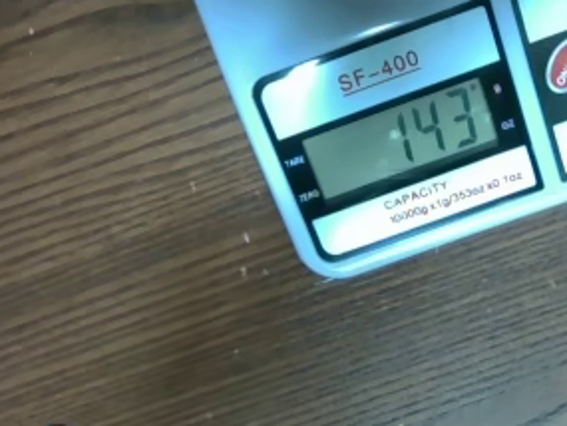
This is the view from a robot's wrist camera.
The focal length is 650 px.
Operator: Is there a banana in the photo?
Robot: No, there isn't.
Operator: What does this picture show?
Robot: A white digital kitchen scale with a lit-up reading sits on a dark brown wood-grain surface.
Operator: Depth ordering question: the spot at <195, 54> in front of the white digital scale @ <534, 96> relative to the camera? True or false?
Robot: false
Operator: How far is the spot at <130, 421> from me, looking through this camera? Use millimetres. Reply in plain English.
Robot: Somewhere near 226 mm.
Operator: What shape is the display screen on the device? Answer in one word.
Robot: Rectangular
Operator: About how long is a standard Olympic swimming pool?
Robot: An Olympic swimming pool is 50 metres long.
